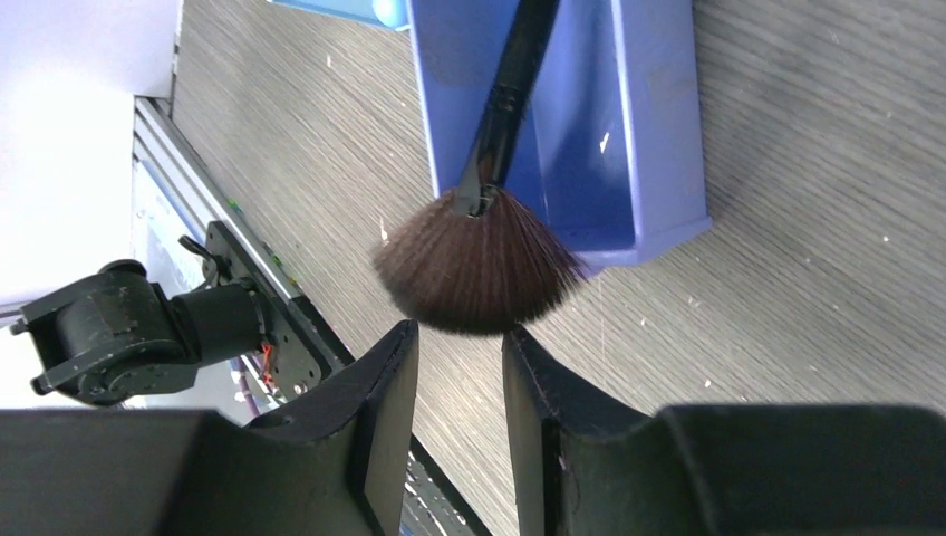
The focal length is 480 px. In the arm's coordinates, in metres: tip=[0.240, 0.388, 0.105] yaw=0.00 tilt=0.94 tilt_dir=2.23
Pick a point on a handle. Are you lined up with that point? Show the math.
Handle: pixel (507, 101)
Where the gripper would land if it went straight down: (457, 332)
Error right in the image ≈ -0.001 m
Error up in the image ≈ 0.071 m
Image right, in the arm's axes = (cos(yaw), sin(yaw)) = (cos(0.00), sin(0.00)) = (1.000, 0.000)
Image up, in the arm's axes = (-sin(yaw), cos(yaw)) = (0.000, 1.000)
Move = error right · image right + error up · image up = -0.001 · (1.000, 0.000) + 0.071 · (0.000, 1.000) = (-0.001, 0.071) m
Target = tip + move = (0.240, 0.388) + (-0.001, 0.071) = (0.239, 0.459) m
Length of the move = √((-0.001)² + 0.071²) = 0.071 m
Lined up (within 0.02 m)? 0.071 ≥ 0.02, so no
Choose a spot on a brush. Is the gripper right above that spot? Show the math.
Brush: pixel (478, 270)
Where the gripper would land if it went straight down: (457, 332)
Error right in the image ≈ 0.004 m
Error up in the image ≈ 0.019 m
Image right, in the arm's axes = (cos(yaw), sin(yaw)) = (cos(0.00), sin(0.00)) = (1.000, 0.000)
Image up, in the arm's axes = (-sin(yaw), cos(yaw)) = (0.000, 1.000)
Move = error right · image right + error up · image up = 0.004 · (1.000, 0.000) + 0.019 · (0.000, 1.000) = (0.004, 0.019) m
Target = tip + move = (0.240, 0.388) + (0.004, 0.019) = (0.244, 0.407) m
Length of the move = √(0.004² + 0.019²) = 0.019 m
Lined up (within 0.02 m)? 0.019 < 0.02, so yes
